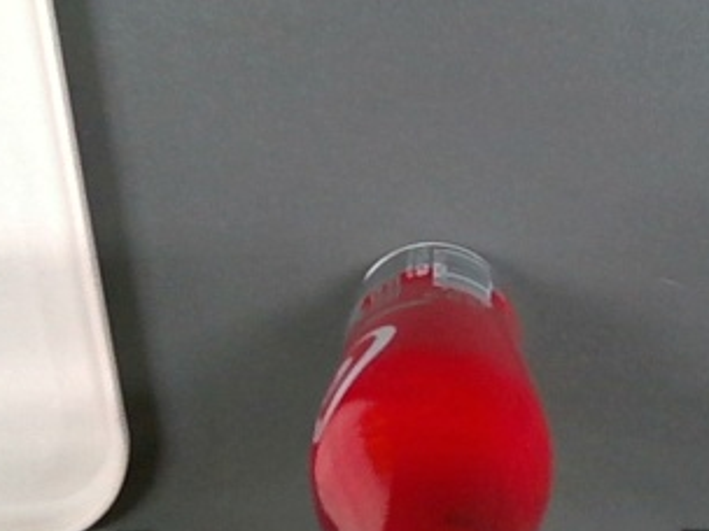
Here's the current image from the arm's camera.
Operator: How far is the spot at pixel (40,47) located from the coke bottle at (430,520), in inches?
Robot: About 7.9 inches.
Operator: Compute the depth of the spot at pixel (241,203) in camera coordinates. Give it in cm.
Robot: About 28.6 centimetres.
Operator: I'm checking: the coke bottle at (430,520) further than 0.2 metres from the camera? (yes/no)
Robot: No.
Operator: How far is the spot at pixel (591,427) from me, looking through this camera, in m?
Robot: About 0.295 metres.
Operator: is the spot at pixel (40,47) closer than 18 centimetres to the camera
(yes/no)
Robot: No.
